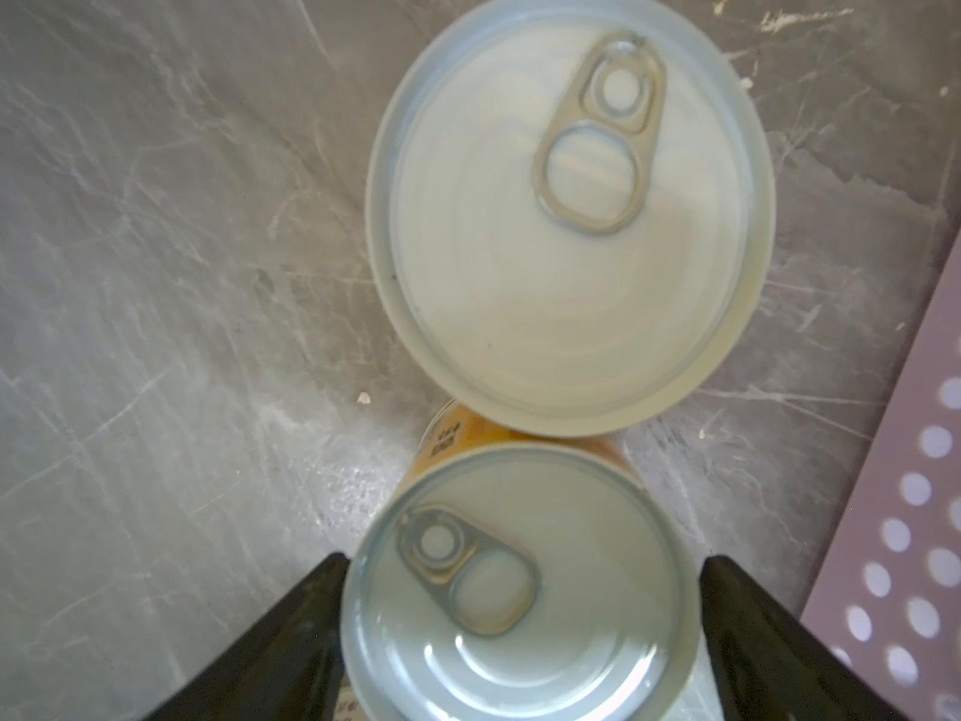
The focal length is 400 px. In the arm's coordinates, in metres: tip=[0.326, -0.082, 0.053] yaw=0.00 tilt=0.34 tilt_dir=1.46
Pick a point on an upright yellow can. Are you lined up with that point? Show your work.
Upright yellow can: pixel (518, 625)
Where the gripper would land: (522, 577)
Error right in the image ≈ -0.002 m
Error up in the image ≈ -0.004 m
Image right, in the arm's axes = (cos(yaw), sin(yaw)) = (cos(0.00), sin(0.00)) = (1.000, 0.000)
Image up, in the arm's axes = (-sin(yaw), cos(yaw)) = (0.000, 1.000)
Move = error right × image right + error up × image up = -0.002 × (1.000, 0.000) + (-0.004) × (0.000, 1.000) = (-0.002, -0.004) m
New position = tip + move = (0.326, -0.082) + (-0.002, -0.004) = (0.324, -0.086) m
Distance to move = √((-0.002)² + (-0.004)²) = 0.004 m
Lined up (within 0.02 m)? 0.004 < 0.02, so yes
